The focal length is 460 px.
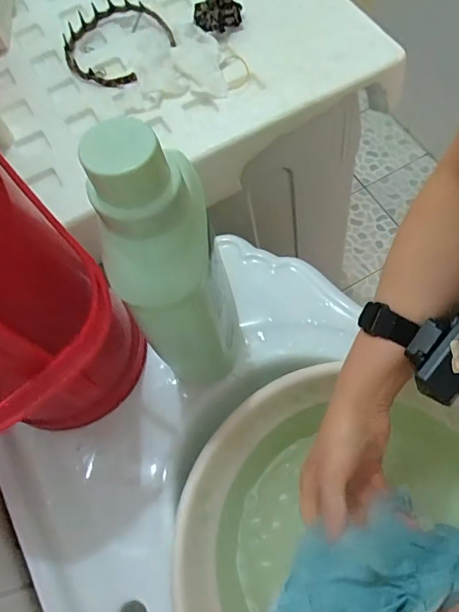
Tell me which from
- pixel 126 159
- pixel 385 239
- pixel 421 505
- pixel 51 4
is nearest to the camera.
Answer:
pixel 126 159

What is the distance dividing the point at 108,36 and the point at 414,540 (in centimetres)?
75.6

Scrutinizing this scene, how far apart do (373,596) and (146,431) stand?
280mm

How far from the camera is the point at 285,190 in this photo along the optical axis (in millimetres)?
761

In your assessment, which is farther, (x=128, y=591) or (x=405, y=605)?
(x=128, y=591)

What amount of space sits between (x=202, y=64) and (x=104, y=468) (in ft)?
1.737

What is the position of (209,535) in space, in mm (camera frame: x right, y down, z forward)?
(-18, 230, 454)

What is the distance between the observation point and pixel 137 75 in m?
0.656

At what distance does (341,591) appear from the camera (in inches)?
12.79

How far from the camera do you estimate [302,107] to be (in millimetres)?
600

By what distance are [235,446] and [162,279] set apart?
0.218 meters

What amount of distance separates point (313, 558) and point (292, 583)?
0.037 m

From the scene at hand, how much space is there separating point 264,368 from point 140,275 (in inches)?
9.44

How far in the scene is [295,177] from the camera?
29.49 inches

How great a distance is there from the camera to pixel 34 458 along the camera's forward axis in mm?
493

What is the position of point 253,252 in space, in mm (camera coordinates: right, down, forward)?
(34, -66, 587)

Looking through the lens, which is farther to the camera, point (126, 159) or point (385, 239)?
point (385, 239)

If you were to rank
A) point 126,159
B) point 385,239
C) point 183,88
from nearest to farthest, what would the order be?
1. point 126,159
2. point 183,88
3. point 385,239

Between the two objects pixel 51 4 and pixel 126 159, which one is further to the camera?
pixel 51 4

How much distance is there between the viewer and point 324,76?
63.6 centimetres

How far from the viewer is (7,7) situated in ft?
2.556

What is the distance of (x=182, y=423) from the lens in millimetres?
501

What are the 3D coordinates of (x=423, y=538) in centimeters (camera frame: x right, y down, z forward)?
(14.7, 17.6, 32.1)
